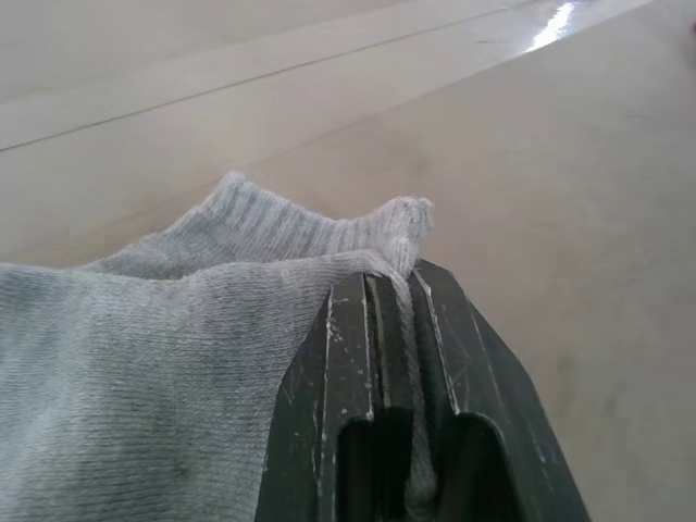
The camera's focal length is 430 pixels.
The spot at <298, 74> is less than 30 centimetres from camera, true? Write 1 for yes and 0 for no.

1

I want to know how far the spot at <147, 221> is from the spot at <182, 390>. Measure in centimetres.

6.4 centimetres

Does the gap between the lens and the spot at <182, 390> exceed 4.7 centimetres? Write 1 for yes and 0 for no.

1

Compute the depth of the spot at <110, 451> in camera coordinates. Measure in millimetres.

75 millimetres

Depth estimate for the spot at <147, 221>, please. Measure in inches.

5.0 inches

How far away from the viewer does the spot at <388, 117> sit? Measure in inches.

7.0 inches

